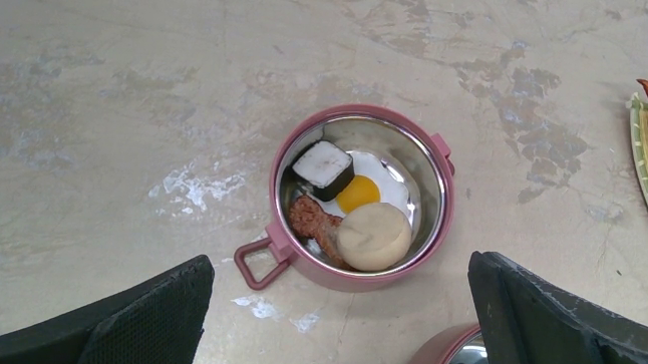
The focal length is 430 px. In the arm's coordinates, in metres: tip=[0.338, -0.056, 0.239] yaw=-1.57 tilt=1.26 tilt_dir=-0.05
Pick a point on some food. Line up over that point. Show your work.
Food: pixel (375, 230)
Where the gripper would land: (312, 327)
Error right in the picture: about 0.040 m
Error up in the picture: about 0.065 m
Picture right, in the arm's axes = (cos(yaw), sin(yaw)) = (cos(-1.57), sin(-1.57)) = (0.001, -1.000)
Picture up, in the arm's axes = (-sin(yaw), cos(yaw)) = (1.000, 0.001)
Move = error right * picture right + error up * picture up = 0.040 * (0.001, -1.000) + 0.065 * (1.000, 0.001) = (0.065, -0.040) m
Goal = tip + move = (0.338, -0.056) + (0.065, -0.040) = (0.403, -0.096) m
Distance to move = sqrt(0.065^2 + (-0.040)^2) = 0.076 m
Already lined up (within 0.02 m)? 0.076 >= 0.02, so no
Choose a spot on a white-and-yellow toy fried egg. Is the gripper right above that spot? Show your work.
White-and-yellow toy fried egg: pixel (372, 189)
Where the gripper would land: (312, 327)
Error right in the picture: about 0.046 m
Error up in the picture: about 0.118 m
Picture right, in the arm's axes = (cos(yaw), sin(yaw)) = (cos(-1.57), sin(-1.57)) = (0.001, -1.000)
Picture up, in the arm's axes = (-sin(yaw), cos(yaw)) = (1.000, 0.001)
Move = error right * picture right + error up * picture up = 0.046 * (0.001, -1.000) + 0.118 * (1.000, 0.001) = (0.118, -0.046) m
Goal = tip + move = (0.338, -0.056) + (0.118, -0.046) = (0.456, -0.102) m
Distance to move = sqrt(0.118^2 + (-0.046)^2) = 0.127 m
Lined up (within 0.02 m)? 0.127 >= 0.02, so no
